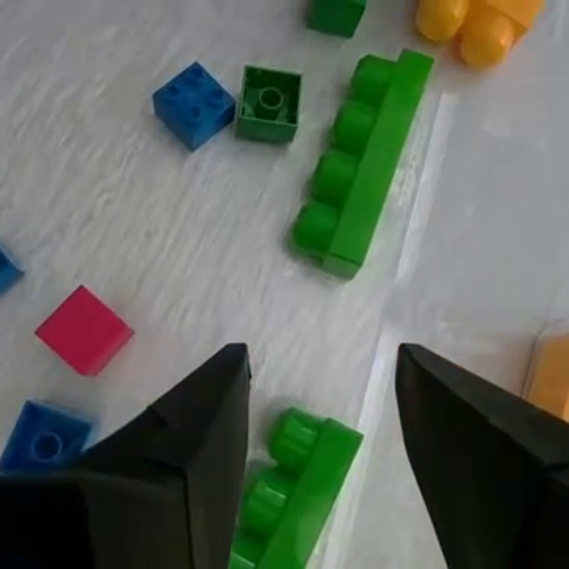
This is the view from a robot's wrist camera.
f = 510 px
How wide should I open the fingers to get around the red block at (84, 331)? Answer in a sentence. Answer: It's about 0.033m across.
How much is the distance from the red block at (84, 331) to the green block at (354, 173)? Tell me briefly. Answer: About 0.156m, straight-line.
Is the green block at (354, 173) farther from the camera than the red block at (84, 331), or is it the other way around? Answer in a sentence. Answer: My answer is the green block.
Check whether the green block at (354, 173) measures more than 0.05m from side to side. Answer: no
